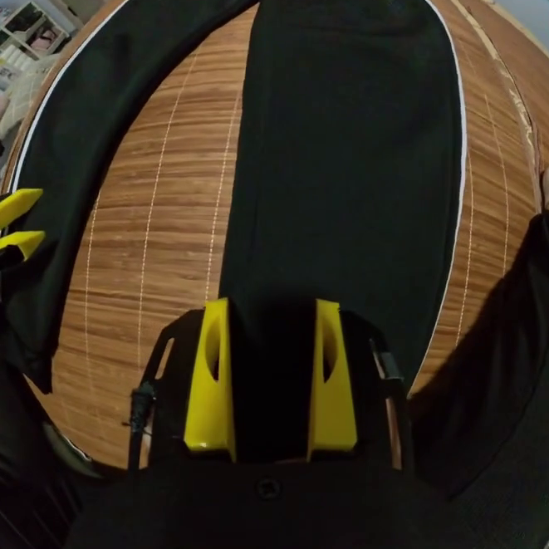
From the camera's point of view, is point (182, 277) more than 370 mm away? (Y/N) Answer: N.
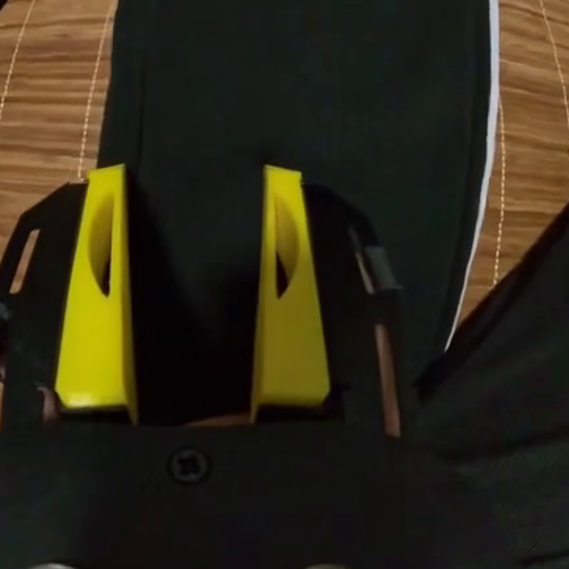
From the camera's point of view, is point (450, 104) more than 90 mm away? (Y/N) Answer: Y.
